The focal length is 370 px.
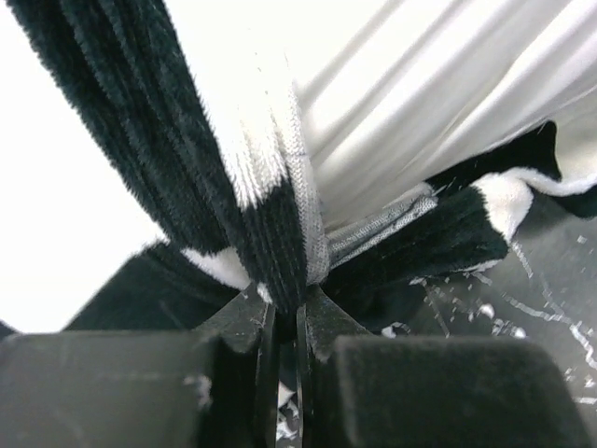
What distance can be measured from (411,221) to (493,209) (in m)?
0.03

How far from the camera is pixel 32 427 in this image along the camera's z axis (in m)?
0.03

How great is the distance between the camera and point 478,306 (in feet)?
0.78

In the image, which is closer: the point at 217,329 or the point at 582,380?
the point at 217,329

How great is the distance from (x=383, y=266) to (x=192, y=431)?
127mm

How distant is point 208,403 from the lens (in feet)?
0.12

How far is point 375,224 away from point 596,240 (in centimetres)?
16.6

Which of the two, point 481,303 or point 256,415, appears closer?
point 256,415

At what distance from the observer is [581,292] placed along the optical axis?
21.6cm

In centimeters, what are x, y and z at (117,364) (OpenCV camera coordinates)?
(-1.6, 1.2, 3.2)

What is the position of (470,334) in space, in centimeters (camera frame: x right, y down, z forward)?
(12.2, 7.4, 24.7)

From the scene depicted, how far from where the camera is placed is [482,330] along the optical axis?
9.27 inches

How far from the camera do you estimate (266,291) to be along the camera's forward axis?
0.11m

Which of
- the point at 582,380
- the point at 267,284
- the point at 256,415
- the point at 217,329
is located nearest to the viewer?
the point at 256,415

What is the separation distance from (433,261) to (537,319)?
0.13 meters

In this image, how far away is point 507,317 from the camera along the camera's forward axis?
0.757ft

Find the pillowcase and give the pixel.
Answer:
(270, 233)

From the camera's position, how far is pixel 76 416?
0.03m
